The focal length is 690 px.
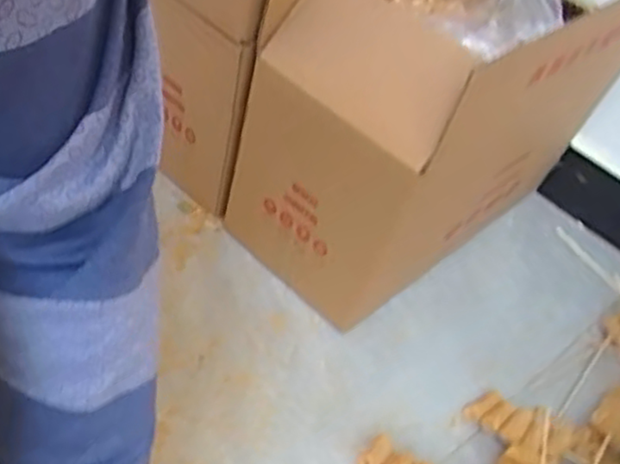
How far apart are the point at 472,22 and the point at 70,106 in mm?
580

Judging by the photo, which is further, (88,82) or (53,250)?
(53,250)

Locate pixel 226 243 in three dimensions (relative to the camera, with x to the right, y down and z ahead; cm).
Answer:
(-9.9, 1.4, 80.4)

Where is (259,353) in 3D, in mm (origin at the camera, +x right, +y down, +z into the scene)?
(-54, 127, 714)

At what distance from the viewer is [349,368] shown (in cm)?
72.5

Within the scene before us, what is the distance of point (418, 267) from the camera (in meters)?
0.74

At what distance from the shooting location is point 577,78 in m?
0.73

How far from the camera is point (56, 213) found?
24.0cm

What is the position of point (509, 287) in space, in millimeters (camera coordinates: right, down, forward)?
(235, 72, 901)

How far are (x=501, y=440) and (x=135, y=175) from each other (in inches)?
21.49

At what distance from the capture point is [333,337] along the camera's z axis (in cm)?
74.8

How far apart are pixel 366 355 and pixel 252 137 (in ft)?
0.85

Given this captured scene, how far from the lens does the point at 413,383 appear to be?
73.7 cm

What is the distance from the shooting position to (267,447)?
2.152ft

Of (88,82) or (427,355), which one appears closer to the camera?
(88,82)

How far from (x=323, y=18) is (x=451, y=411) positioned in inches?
15.61

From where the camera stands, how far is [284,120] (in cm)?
66.3

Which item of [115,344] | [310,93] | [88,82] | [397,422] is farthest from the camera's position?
[397,422]

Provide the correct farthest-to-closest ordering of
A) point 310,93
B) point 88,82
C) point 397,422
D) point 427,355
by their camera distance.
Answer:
point 427,355
point 397,422
point 310,93
point 88,82

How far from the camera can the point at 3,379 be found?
275 millimetres

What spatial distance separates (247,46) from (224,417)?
35.0cm

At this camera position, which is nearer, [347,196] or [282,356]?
[347,196]

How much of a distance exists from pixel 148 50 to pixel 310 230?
459 millimetres
